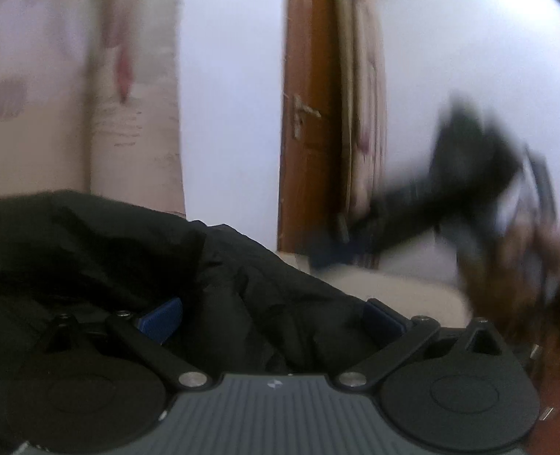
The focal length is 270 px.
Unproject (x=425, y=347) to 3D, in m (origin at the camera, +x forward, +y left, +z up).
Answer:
(0.076, -0.049, -0.039)

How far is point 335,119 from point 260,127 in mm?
526

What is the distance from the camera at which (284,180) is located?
0.953 metres

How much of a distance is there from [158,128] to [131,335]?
532 millimetres

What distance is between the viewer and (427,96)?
1301 mm

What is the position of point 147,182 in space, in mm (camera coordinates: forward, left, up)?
(502, 266, 92)

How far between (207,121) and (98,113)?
0.999ft

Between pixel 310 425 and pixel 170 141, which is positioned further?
pixel 170 141

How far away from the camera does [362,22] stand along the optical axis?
109.0cm

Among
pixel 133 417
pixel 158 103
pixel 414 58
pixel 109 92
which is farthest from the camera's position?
pixel 414 58

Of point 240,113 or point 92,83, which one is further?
point 240,113

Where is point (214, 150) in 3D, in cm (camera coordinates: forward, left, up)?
(67.9, 16.8, 20.1)

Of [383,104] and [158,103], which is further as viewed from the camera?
[383,104]

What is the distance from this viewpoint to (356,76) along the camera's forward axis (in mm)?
1161

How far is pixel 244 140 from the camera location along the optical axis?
0.766 metres

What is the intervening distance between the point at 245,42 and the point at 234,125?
0.277 metres

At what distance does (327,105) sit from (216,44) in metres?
0.630

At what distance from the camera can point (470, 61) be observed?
42.78 inches

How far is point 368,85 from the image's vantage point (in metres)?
1.216

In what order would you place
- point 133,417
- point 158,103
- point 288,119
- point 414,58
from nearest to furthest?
point 133,417 < point 158,103 < point 288,119 < point 414,58

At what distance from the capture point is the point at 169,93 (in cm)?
51.4

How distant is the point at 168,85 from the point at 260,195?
1.464 feet

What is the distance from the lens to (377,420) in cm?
4.5
